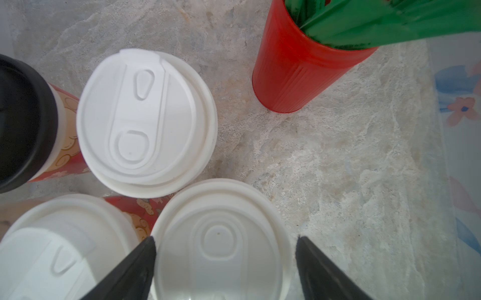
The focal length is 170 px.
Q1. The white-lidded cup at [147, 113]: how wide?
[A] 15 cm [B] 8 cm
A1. [B]

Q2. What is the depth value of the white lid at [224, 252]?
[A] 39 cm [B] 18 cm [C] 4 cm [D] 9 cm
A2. [D]

